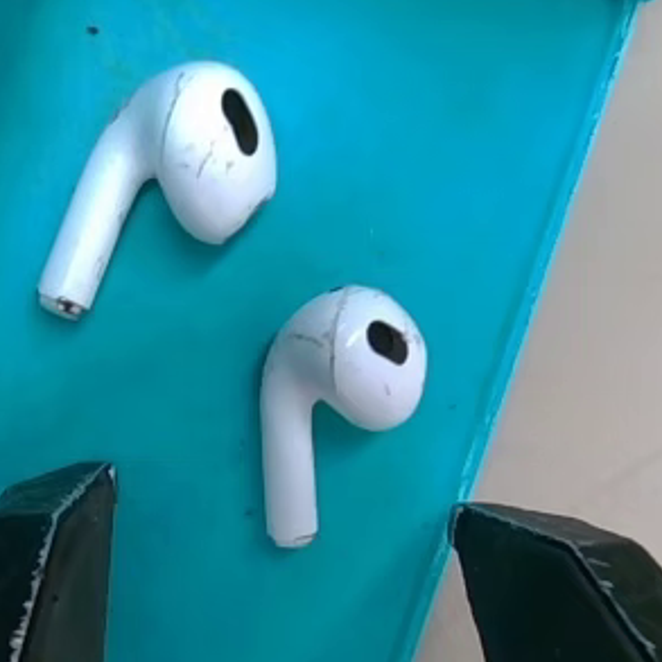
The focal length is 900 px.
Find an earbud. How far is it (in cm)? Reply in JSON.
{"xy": [190, 129], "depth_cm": 8.9}
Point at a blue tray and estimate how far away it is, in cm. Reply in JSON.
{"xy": [432, 66], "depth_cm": 10.4}
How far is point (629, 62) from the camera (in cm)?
10.9
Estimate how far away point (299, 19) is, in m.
0.102
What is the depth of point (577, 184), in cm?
10.9
